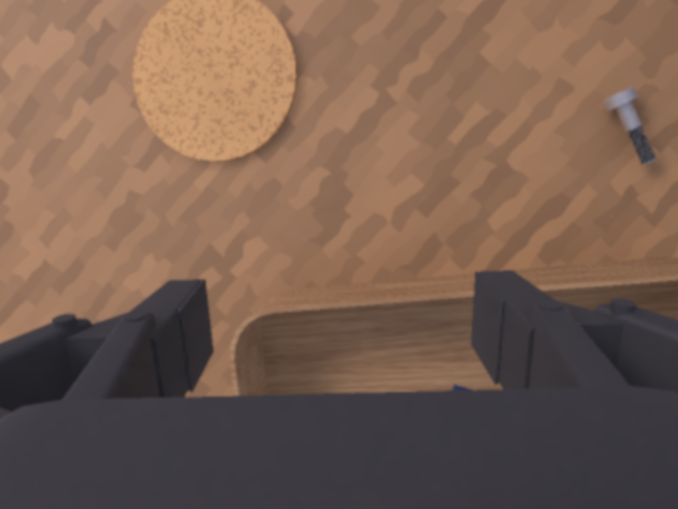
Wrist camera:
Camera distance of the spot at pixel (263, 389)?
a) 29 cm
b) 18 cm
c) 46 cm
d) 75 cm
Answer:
a
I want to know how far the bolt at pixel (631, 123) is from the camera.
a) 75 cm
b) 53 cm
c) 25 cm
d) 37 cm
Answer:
c
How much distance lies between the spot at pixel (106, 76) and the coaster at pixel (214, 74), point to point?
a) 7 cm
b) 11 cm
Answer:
a
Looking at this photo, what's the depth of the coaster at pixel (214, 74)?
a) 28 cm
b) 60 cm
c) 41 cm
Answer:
a
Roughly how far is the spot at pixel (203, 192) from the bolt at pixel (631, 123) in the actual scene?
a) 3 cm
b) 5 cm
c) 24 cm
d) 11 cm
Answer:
c
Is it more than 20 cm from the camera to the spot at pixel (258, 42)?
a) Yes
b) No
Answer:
a
